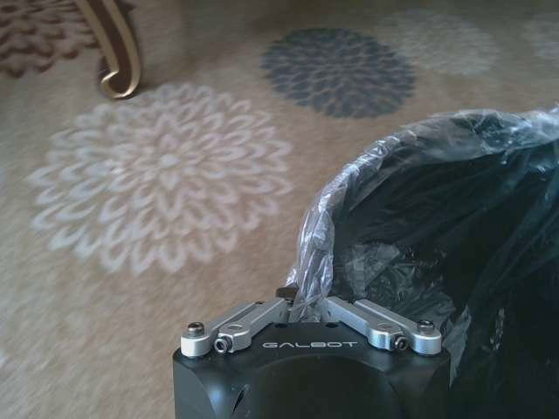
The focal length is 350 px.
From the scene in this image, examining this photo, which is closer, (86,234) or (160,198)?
(86,234)

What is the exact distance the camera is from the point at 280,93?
75.3cm

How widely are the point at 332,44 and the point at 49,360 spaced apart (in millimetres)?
881

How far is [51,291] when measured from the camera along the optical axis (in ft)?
1.54

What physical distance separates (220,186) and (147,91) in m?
0.30

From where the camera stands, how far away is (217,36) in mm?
865

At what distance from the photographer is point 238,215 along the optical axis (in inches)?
22.29

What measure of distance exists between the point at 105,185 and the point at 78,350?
26.8 cm

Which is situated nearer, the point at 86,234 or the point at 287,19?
the point at 86,234

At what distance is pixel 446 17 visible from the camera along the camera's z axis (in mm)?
1019

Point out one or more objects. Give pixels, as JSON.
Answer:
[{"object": "clear liner", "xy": [319, 244]}]

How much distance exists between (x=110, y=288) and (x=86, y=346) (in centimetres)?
7.9

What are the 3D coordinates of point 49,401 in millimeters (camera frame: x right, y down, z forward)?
(-270, 218, 398)

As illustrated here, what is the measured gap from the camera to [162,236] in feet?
1.74

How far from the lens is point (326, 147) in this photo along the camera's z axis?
0.67 m

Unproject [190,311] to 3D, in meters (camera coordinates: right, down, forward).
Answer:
(-0.124, 0.133, 0.471)

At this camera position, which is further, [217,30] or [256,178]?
[217,30]

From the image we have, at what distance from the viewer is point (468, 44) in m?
0.94
